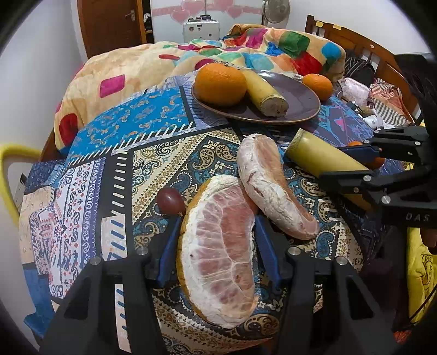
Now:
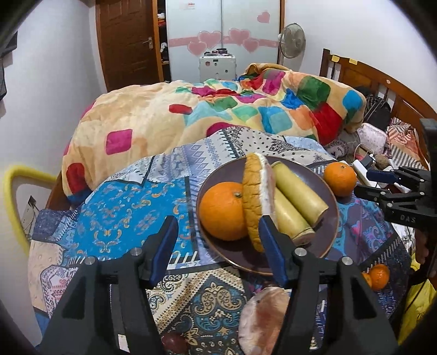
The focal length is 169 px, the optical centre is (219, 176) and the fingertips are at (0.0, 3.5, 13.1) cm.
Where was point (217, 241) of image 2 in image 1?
[212, 106]
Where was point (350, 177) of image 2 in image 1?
[327, 83]
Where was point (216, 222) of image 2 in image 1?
[212, 85]
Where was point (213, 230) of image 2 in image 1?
[209, 93]
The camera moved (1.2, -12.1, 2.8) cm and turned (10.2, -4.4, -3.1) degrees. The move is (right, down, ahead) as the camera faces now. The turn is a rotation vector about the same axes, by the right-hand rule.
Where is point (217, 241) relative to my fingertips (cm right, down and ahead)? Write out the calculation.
Match in image 1: (212, 106)
Lens distortion: too large to triangulate
Estimated depth ≈ 17.5 cm
Right of the camera ≈ -0.2 cm
Down from the camera ≈ 7.2 cm
From the fingertips = (right, down, depth) − fingertips = (-0.2, 7.2, 17.5) − (0.0, 3.5, 13.1) = (-0.2, 3.7, 4.4) cm
If I closed now, would that point be between the fingertips? no
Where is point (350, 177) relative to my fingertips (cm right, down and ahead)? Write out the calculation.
Match in image 1: (327, 83)
Lens distortion: too large to triangulate
Estimated depth ≈ 20.8 cm
Right of the camera ≈ 21.0 cm
Down from the camera ≈ 0.2 cm
From the fingertips = (right, down, depth) − fingertips = (21.0, 0.2, 20.8) − (0.0, 3.5, 13.1) = (21.0, -3.3, 7.7) cm
If I closed now, would that point be between the fingertips? no
